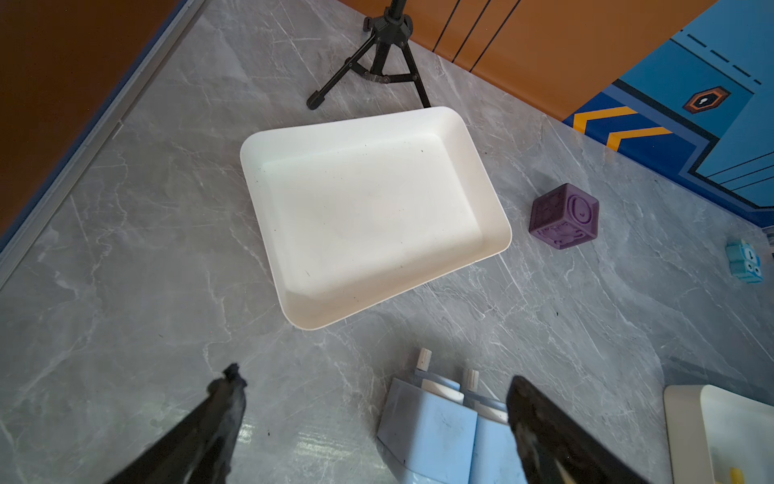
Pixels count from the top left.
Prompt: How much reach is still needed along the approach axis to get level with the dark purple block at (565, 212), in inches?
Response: roughly 10 inches

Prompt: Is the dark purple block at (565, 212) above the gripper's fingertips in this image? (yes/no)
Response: yes

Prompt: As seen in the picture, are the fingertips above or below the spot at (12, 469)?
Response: above

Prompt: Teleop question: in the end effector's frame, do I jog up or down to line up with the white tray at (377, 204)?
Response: down

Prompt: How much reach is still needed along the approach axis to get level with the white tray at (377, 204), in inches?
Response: roughly 10 inches

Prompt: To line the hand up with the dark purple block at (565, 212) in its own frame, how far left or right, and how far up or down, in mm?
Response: right 238 millimeters, then down 41 millimeters

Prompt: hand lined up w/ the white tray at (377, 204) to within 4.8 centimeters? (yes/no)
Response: yes

